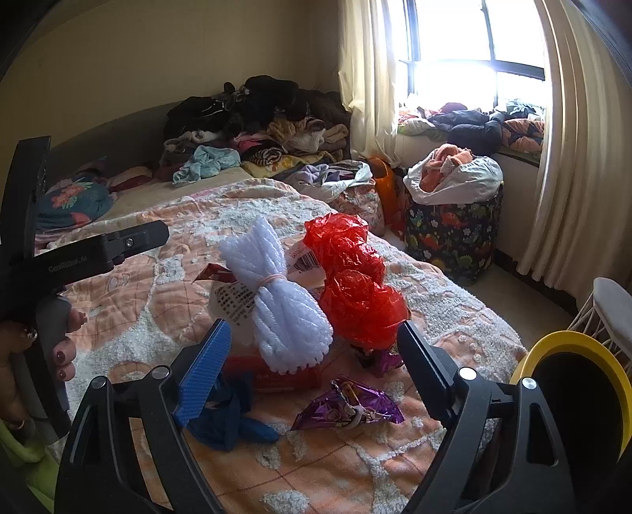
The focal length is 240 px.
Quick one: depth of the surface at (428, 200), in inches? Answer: 37.8
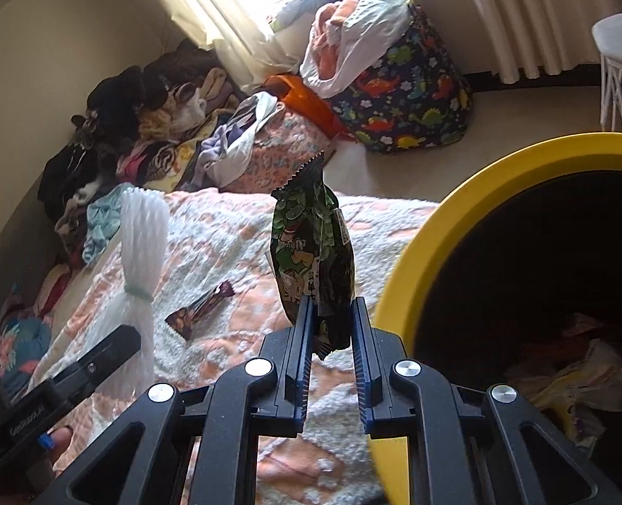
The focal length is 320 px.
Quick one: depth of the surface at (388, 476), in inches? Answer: 4.4
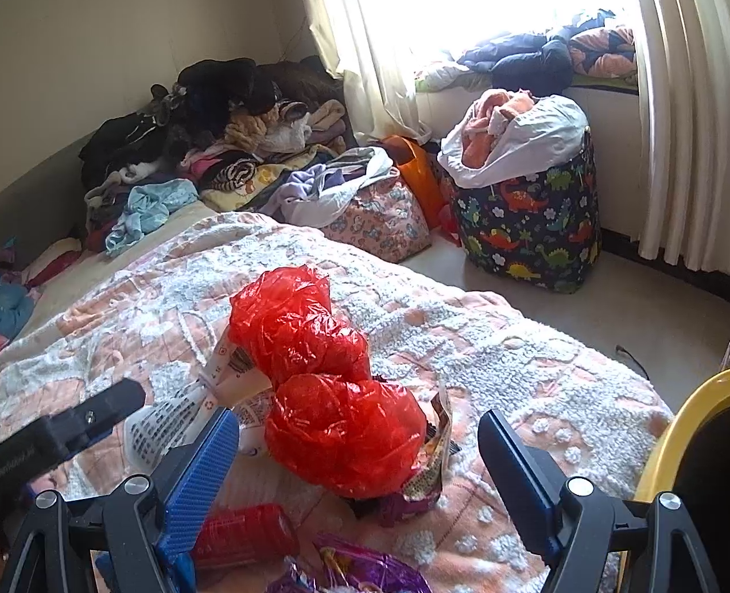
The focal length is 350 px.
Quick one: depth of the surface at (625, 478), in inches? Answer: 5.8
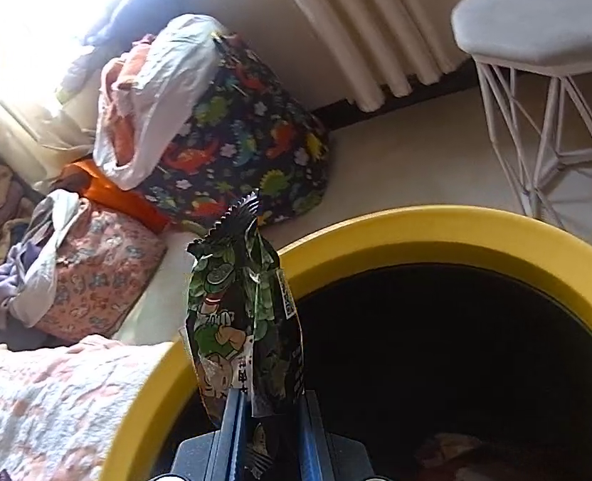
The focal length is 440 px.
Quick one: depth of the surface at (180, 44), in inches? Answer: 38.4
